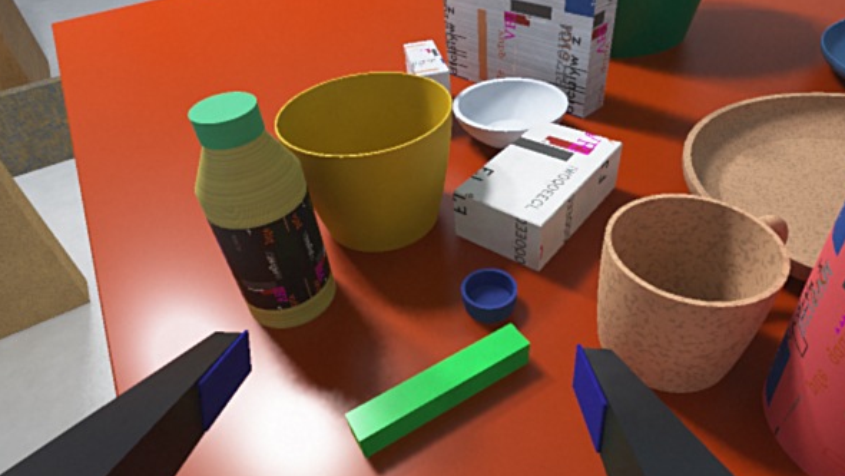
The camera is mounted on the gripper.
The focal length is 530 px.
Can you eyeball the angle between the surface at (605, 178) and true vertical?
0 degrees
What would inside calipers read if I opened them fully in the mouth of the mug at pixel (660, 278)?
67 mm
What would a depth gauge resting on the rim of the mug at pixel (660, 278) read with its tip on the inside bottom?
59 mm
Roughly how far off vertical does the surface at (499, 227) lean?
0 degrees
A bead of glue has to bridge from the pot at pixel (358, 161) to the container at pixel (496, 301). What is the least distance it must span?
52 mm
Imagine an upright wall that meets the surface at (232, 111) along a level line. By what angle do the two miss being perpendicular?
2 degrees
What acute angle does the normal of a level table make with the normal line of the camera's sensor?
50 degrees
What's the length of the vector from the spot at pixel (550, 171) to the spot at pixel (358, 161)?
122 mm
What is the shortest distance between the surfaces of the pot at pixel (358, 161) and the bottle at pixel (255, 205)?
9 mm
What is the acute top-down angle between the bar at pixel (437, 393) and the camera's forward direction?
65 degrees
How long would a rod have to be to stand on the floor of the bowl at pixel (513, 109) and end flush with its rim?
26 mm
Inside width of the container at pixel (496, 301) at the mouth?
27 mm
